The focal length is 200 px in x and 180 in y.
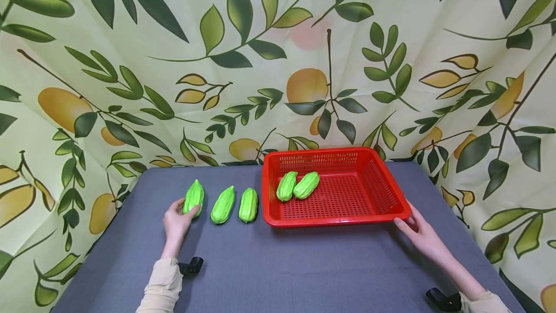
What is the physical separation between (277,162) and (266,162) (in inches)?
1.84

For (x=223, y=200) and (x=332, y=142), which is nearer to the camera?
(x=223, y=200)

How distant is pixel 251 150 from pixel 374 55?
0.452 metres

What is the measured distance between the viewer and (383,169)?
0.566 m

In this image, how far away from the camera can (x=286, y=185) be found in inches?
23.92

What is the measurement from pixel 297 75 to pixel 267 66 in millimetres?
72

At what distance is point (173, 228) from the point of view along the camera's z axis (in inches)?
18.43

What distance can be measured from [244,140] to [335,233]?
406 mm

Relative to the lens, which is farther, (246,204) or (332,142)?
(332,142)

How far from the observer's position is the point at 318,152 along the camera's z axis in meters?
0.685

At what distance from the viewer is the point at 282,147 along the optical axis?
0.668 metres

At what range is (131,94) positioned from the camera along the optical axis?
0.495 m

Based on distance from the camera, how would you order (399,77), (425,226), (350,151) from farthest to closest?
(350,151) > (399,77) > (425,226)

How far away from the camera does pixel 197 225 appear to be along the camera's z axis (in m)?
0.581

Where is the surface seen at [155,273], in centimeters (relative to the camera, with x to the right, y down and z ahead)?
(-23.9, 25.6, 39.7)

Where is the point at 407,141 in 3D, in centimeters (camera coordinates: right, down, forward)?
(40.7, -5.3, 62.5)

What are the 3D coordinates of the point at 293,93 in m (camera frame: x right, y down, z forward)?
(0.041, -0.177, 0.504)

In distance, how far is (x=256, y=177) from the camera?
28.06 inches

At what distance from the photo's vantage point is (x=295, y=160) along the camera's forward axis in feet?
2.474

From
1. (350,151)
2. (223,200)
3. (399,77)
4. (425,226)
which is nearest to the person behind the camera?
(425,226)

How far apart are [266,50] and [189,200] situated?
46.9cm

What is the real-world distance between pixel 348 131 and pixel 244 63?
1.233ft
